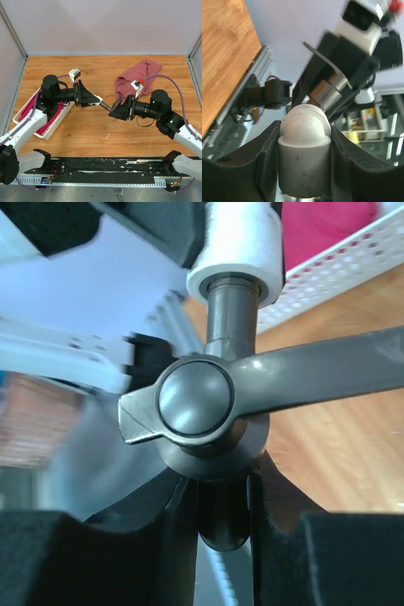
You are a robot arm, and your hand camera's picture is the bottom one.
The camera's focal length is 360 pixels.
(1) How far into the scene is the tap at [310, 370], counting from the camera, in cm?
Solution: ~8.6 centimetres
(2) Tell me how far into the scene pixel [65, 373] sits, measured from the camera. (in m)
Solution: ~0.453 metres
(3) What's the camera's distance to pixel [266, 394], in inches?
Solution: ~3.4 inches
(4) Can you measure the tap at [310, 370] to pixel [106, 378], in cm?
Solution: ~40.0 centimetres
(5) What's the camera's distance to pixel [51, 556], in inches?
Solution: ~1.3 inches
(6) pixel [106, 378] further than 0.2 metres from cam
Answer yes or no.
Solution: Yes
